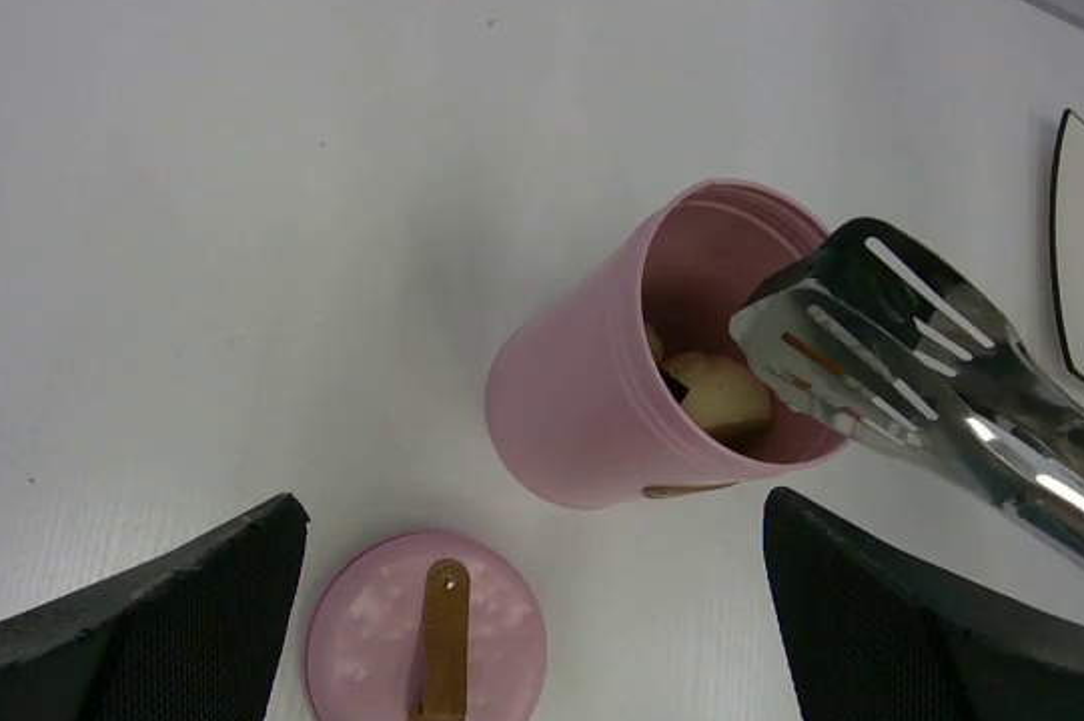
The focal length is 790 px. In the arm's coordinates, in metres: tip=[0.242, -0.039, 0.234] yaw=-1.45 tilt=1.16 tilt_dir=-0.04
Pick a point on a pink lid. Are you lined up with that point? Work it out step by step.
Pink lid: pixel (365, 651)
Where the gripper would land if lowered vertically: (362, 566)
Error right in the picture ≈ 0.002 m
Error up in the picture ≈ -0.035 m
Picture right, in the arm's axes = (cos(yaw), sin(yaw)) = (cos(-1.45), sin(-1.45)) = (0.121, -0.993)
Picture up, in the arm's axes = (-sin(yaw), cos(yaw)) = (0.993, 0.121)
Move = error right * picture right + error up * picture up = 0.002 * (0.121, -0.993) + (-0.035) * (0.993, 0.121) = (-0.035, -0.006) m
New position = tip + move = (0.242, -0.039) + (-0.035, -0.006) = (0.207, -0.045) m
Length of the move = sqrt((-0.035)^2 + (-0.006)^2) = 0.036 m
Lined up (within 0.02 m)? 0.036 >= 0.02, so no
